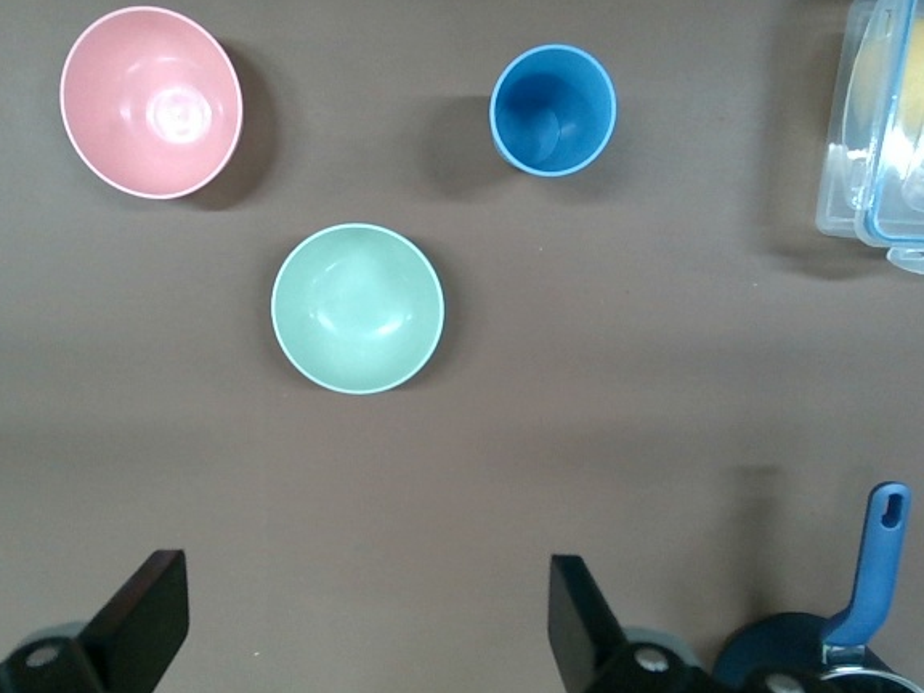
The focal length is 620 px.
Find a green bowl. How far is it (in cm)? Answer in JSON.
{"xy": [358, 292], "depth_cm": 53.0}
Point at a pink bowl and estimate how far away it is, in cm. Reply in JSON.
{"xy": [151, 100], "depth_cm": 49.5}
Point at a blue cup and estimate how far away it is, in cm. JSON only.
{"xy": [551, 103], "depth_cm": 48.2}
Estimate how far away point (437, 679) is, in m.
0.61
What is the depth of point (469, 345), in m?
0.55
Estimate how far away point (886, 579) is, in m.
0.48
